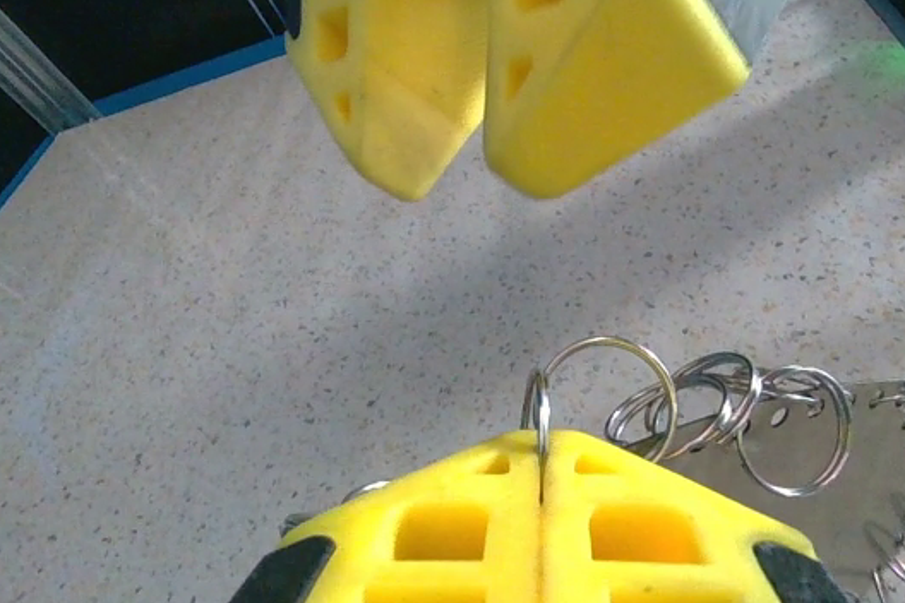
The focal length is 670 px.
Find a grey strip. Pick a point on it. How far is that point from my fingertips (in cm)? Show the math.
Where the fingertips would meet: pixel (542, 470), depth ~ 9.3 cm
Grey strip: pixel (16, 64), depth ~ 65.4 cm
Ahead = object depth - fingertip depth = 65.4 - 9.3 = 56.1 cm
Right of the fingertips ~ -51.3 cm
Down from the fingertips ~ -19.4 cm
Total distance = sqrt(ahead**2 + right**2 + down**2) = sqrt(56.1**2 + (-51.3)**2 + (-19.4)**2) = 78.5 cm
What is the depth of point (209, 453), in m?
0.315
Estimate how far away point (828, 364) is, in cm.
24.7
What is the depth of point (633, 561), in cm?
7.2
